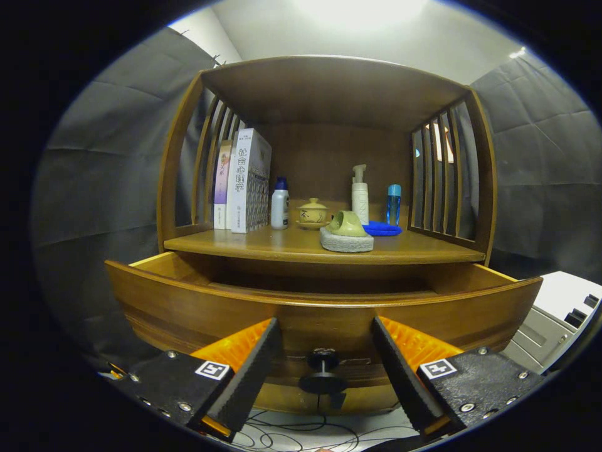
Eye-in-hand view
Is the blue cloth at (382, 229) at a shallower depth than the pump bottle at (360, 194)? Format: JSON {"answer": true}
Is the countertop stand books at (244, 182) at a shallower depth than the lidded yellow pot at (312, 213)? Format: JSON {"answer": true}
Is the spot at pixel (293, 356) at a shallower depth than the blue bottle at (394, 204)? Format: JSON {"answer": true}
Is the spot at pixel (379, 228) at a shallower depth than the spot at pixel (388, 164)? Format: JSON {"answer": true}
